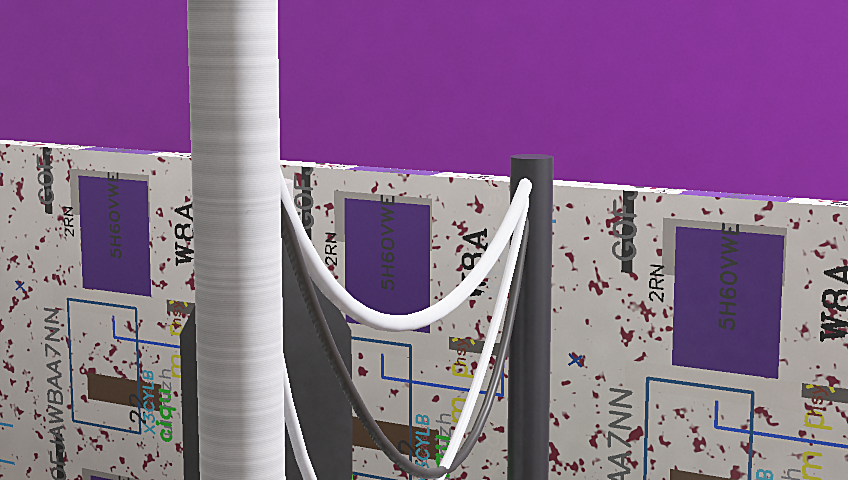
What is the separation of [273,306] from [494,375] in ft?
0.825

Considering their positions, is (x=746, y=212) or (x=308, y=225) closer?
(x=746, y=212)

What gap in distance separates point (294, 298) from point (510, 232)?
12.7 cm

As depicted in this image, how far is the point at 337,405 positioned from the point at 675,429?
0.254 m

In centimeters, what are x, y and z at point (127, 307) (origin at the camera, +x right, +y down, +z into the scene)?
(-21.9, 5.0, 111.8)

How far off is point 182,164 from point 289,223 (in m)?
0.607

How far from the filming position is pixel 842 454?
34.36 inches

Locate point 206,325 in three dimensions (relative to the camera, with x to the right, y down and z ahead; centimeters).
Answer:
(-6.4, 2.5, 44.8)

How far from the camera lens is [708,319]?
89.9 centimetres

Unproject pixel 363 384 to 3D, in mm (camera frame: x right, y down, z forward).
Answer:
(-41, 98, 1026)

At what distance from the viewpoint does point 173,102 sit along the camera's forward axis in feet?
17.198

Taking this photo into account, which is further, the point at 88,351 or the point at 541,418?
the point at 88,351

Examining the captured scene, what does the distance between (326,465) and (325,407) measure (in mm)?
30

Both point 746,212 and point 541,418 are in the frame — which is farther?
point 746,212

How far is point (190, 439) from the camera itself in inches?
30.10

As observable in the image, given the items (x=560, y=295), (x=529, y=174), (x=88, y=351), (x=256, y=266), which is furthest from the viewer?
(x=88, y=351)

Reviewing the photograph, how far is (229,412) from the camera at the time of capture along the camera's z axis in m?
0.450

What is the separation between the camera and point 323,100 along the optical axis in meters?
4.795

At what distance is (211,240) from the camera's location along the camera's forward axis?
44.2 cm

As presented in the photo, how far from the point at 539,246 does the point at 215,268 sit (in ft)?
0.966

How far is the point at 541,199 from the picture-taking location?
71.0 cm

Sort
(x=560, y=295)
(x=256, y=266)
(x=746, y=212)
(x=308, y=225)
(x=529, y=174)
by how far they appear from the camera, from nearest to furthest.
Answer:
(x=256, y=266) → (x=529, y=174) → (x=746, y=212) → (x=560, y=295) → (x=308, y=225)

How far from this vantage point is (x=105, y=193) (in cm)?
111.1
